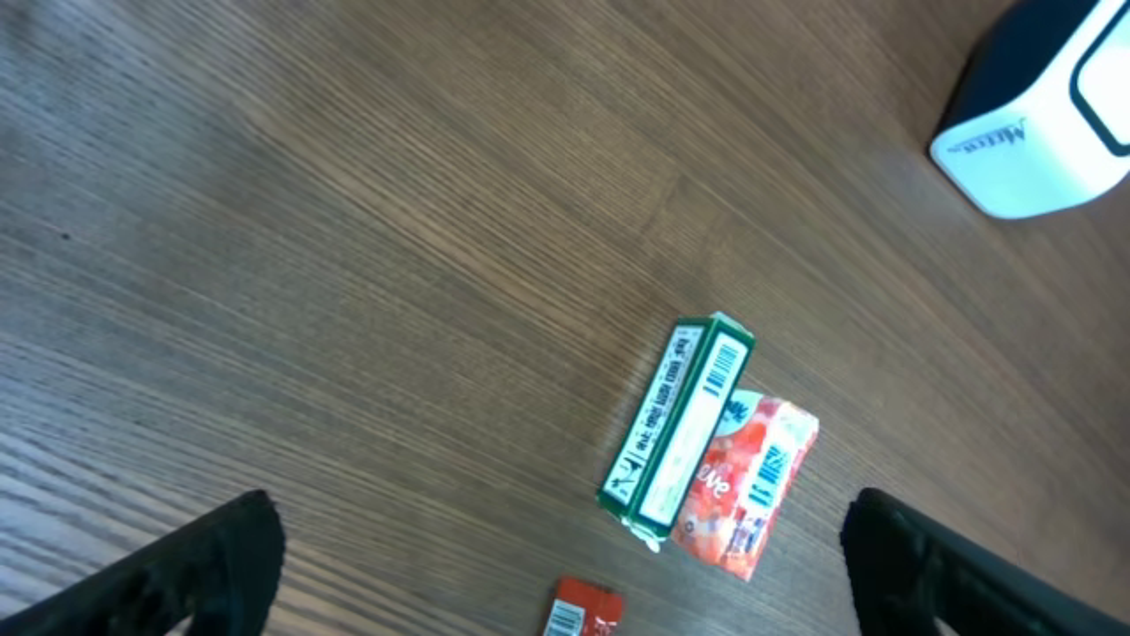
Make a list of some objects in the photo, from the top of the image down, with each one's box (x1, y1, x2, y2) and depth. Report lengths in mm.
1. white and black device: [930, 0, 1130, 219], 296 mm
2. green and white box: [597, 313, 756, 549], 244 mm
3. red candy packet: [671, 390, 817, 581], 231 mm

